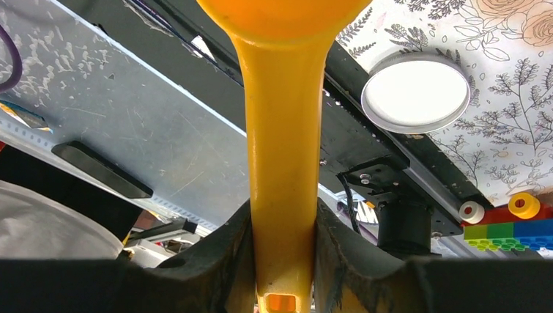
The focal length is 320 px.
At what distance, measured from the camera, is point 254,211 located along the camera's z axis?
0.344 ft

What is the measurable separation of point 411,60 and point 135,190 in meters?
0.53

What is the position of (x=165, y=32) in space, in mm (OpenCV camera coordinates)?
(-96, -107, 278)

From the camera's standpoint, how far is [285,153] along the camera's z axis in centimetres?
9.4

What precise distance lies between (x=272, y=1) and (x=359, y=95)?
0.23 m

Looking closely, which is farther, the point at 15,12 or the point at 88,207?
the point at 88,207

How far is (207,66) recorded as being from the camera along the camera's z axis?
30.2cm

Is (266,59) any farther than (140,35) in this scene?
No

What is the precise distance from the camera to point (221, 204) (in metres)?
0.58

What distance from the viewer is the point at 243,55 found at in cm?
8.4

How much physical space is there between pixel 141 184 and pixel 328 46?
0.58 meters

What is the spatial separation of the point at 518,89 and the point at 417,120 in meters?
0.08

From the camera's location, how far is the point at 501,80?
9.37 inches

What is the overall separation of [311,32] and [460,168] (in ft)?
1.06

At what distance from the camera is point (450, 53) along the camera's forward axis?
0.759ft

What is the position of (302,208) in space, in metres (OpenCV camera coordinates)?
(0.009, 0.017, 0.102)

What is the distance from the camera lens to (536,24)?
200mm

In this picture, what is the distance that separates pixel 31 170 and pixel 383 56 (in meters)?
0.95

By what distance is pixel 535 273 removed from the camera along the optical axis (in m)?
0.03

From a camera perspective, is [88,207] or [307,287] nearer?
[307,287]

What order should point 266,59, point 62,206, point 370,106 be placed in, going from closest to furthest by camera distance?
1. point 266,59
2. point 370,106
3. point 62,206

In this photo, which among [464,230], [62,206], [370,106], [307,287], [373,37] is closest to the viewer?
[307,287]

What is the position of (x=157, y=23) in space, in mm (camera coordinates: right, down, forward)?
(-102, -114, 275)
